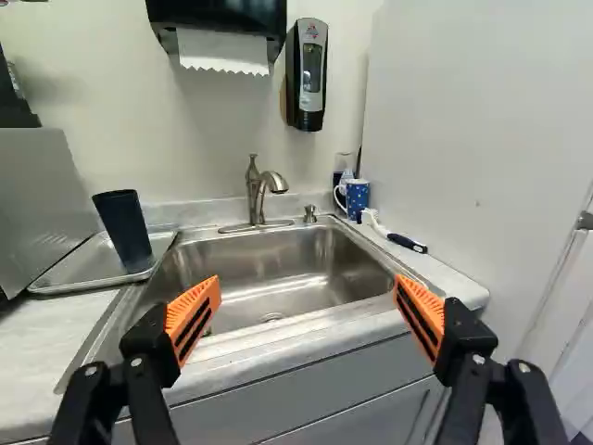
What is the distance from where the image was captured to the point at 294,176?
2.844ft

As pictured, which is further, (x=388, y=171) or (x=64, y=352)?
(x=388, y=171)

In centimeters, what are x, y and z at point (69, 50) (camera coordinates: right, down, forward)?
(-62.3, -48.0, 55.1)

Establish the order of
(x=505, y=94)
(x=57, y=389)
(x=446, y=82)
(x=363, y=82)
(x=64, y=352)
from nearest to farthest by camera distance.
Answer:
(x=57, y=389), (x=64, y=352), (x=505, y=94), (x=446, y=82), (x=363, y=82)

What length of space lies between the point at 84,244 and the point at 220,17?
2.202ft

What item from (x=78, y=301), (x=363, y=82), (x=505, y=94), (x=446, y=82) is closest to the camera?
(x=505, y=94)

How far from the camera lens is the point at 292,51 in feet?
2.157

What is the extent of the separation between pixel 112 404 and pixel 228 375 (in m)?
0.230

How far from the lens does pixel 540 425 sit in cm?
7.7

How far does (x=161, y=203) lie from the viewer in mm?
745

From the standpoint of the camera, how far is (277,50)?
0.588m

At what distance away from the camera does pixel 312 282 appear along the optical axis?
31.41 inches

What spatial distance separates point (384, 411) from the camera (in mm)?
473

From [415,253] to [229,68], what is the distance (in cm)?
65.6

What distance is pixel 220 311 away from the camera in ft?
2.255

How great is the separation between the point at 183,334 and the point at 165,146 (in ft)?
2.501

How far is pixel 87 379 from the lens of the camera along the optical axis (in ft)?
0.315

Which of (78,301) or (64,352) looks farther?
(78,301)

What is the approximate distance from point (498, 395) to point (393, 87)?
75.5 cm

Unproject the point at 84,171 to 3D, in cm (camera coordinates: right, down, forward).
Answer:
(-67.3, -18.4, 66.4)

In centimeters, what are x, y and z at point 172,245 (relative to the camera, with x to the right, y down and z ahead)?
(-39.2, 3.8, 65.5)

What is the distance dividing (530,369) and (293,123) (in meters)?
0.804
